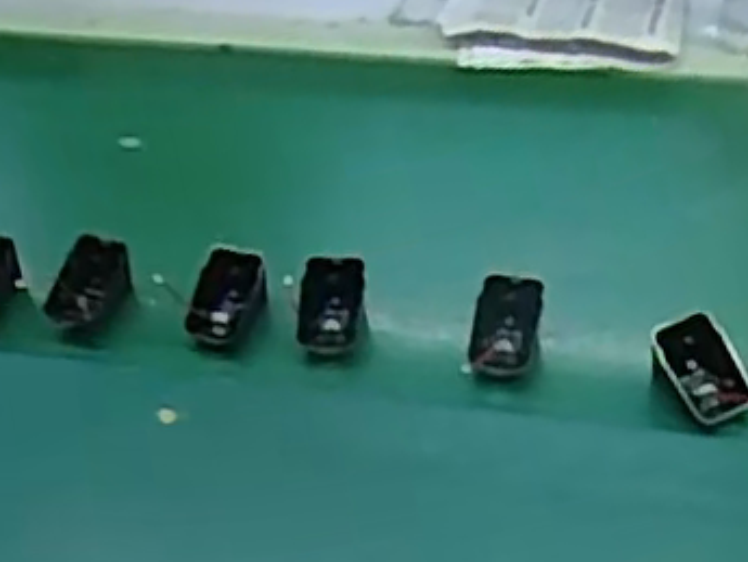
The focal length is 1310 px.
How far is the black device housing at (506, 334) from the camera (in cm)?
86.6
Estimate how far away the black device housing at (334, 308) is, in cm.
88.9
